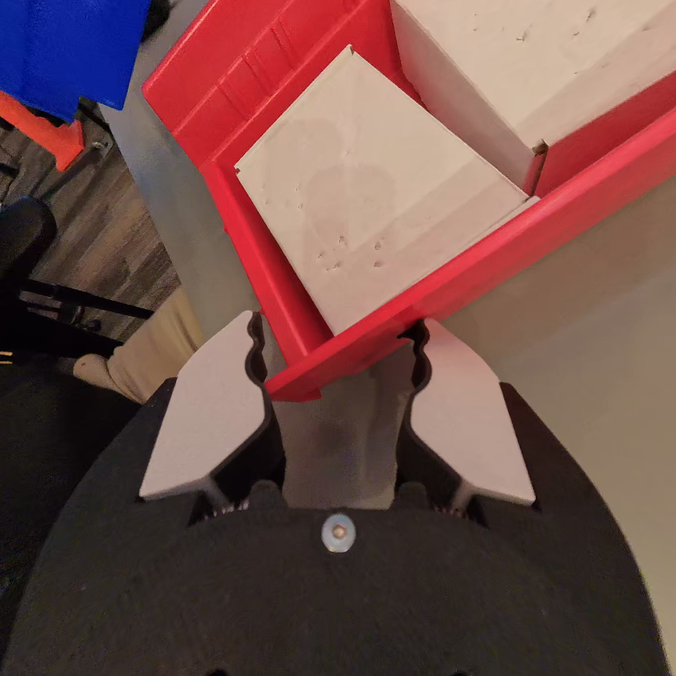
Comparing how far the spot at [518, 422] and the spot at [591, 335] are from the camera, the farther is the spot at [591, 335].
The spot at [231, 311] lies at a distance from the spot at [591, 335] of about ten inches.
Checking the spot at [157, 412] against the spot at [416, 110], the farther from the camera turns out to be the spot at [416, 110].
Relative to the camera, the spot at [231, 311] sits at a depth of ten inches.
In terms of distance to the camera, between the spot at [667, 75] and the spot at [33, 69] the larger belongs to the spot at [33, 69].
